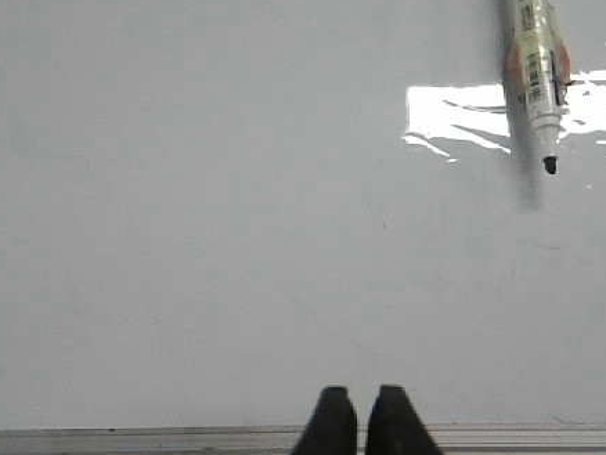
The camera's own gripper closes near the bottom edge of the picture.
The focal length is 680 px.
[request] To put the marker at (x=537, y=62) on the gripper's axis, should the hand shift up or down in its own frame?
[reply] Up.
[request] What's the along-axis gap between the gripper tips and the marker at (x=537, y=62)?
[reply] 22.6 cm.
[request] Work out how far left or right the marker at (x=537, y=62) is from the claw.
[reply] Right: 8.4 cm.
